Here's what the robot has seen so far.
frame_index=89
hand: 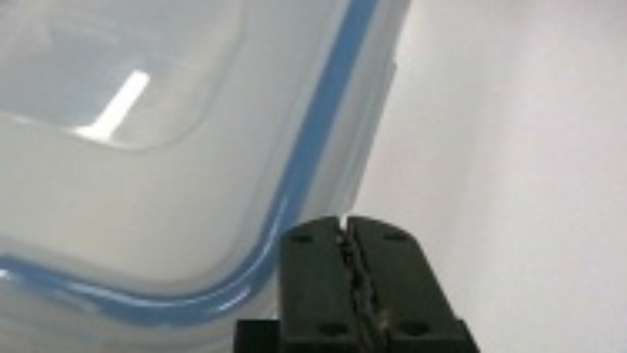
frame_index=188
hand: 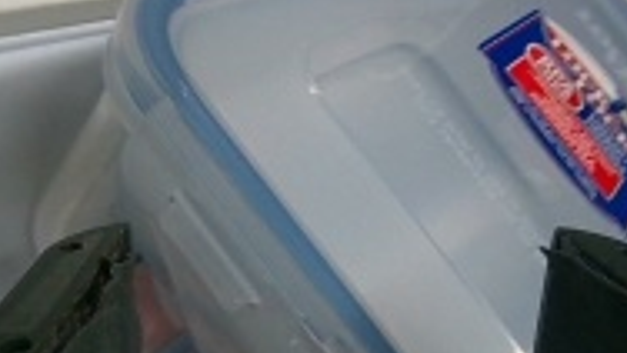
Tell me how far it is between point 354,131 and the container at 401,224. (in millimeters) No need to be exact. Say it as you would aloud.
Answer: Seventeen millimetres.
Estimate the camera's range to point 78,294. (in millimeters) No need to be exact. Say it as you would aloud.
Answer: Seventy-nine millimetres.
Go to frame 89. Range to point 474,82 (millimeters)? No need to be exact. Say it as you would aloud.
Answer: Two hundred twenty millimetres.
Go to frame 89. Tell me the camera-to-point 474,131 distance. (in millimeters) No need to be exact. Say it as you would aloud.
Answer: Two hundred seven millimetres.
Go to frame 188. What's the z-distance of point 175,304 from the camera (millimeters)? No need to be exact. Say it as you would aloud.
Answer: One hundred two millimetres.
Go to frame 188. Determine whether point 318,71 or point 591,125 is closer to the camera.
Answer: Point 318,71.
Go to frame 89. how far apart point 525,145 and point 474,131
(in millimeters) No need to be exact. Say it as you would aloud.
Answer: Fourteen millimetres.
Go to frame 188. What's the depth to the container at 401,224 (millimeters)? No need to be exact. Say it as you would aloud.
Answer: One hundred fourteen millimetres.
